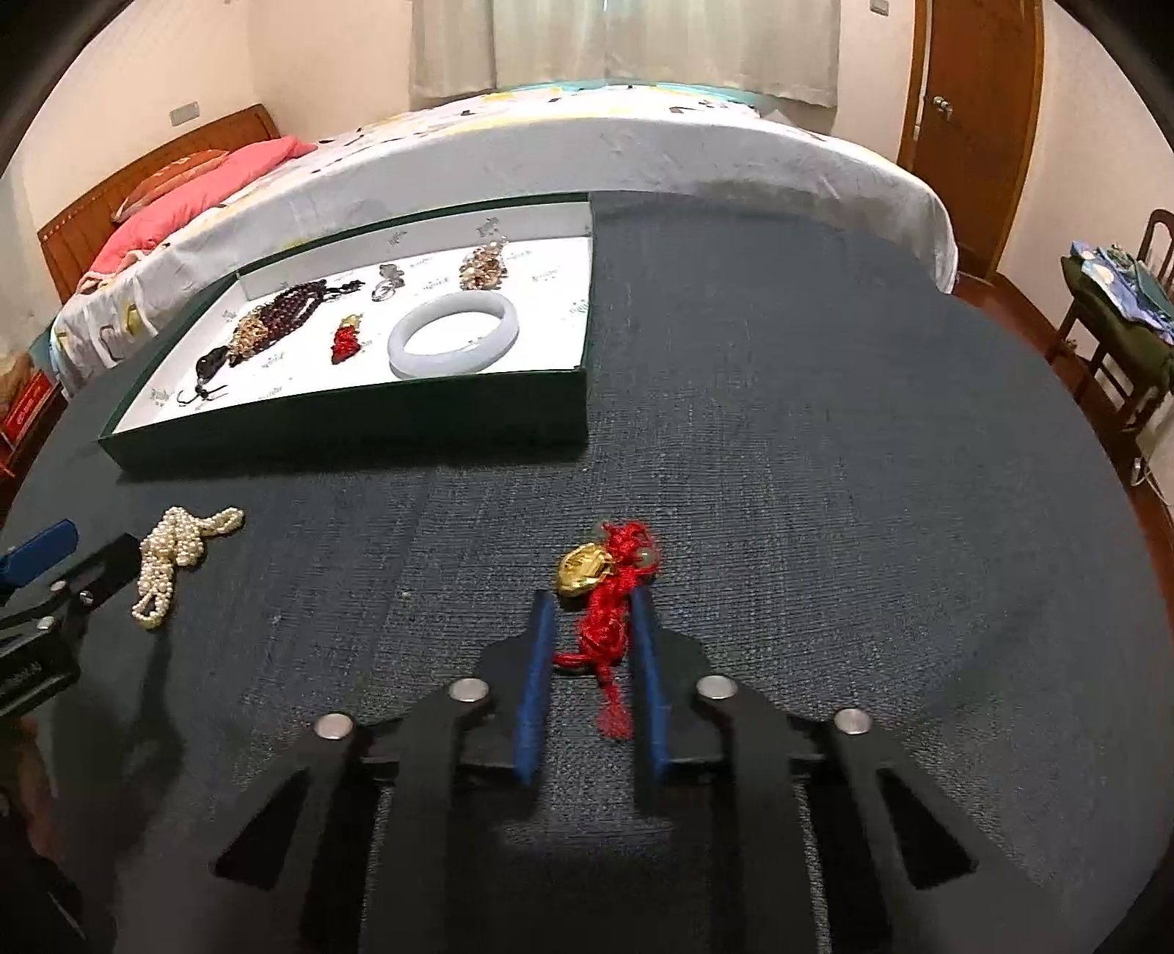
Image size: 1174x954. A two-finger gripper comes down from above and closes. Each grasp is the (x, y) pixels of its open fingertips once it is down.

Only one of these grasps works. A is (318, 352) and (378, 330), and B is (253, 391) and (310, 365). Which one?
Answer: A

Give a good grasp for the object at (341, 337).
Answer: [[317, 357], [375, 330]]

